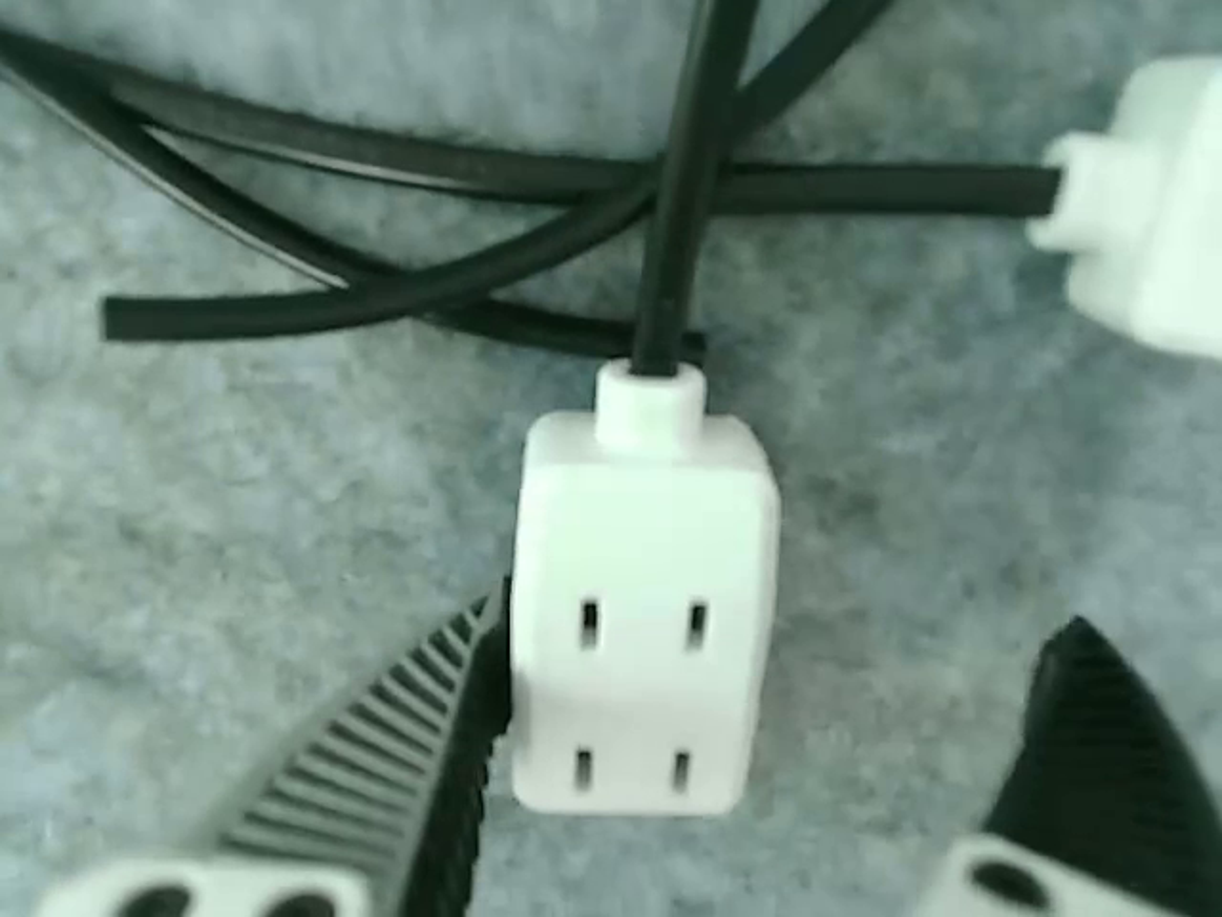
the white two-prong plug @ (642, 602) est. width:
3 centimeters
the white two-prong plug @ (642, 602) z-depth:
9 centimeters
